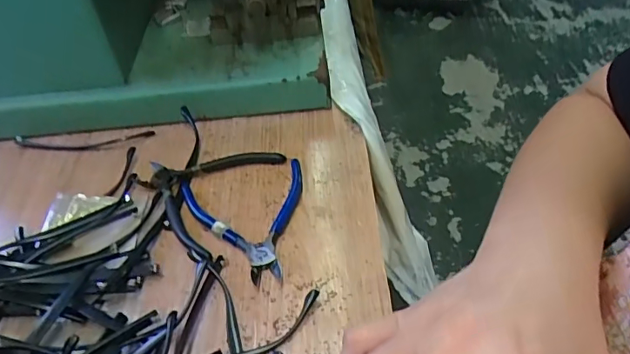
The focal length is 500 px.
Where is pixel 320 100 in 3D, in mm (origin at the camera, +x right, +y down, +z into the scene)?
(6, -76, 500)

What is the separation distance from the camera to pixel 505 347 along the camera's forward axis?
195 millimetres

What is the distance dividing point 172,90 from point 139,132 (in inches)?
2.21

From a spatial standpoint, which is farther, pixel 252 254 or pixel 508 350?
pixel 252 254

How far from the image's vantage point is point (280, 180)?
442 mm

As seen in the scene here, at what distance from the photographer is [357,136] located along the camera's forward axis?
1.568 ft

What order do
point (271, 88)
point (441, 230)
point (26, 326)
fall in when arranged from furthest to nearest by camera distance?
point (441, 230)
point (271, 88)
point (26, 326)

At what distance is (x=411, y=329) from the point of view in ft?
0.72

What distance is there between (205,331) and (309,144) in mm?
200

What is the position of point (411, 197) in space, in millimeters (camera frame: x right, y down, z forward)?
(269, 59, 1421)

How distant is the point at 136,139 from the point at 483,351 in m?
0.39

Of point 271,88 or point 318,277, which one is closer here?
point 318,277

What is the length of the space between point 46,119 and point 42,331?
0.24m

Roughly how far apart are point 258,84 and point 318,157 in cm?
9.3

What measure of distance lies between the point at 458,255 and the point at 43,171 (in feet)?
3.28

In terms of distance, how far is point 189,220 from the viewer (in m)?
0.42

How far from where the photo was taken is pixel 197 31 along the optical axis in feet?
1.78

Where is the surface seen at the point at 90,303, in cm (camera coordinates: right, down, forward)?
(-16.0, 9.0, 35.7)

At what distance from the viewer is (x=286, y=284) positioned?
14.39 inches

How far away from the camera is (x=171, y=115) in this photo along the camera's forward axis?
1.659 feet

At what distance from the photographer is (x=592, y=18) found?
1957 mm

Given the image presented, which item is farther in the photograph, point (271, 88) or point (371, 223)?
point (271, 88)

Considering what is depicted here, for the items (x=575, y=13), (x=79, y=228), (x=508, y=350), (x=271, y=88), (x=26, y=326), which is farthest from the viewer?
(x=575, y=13)
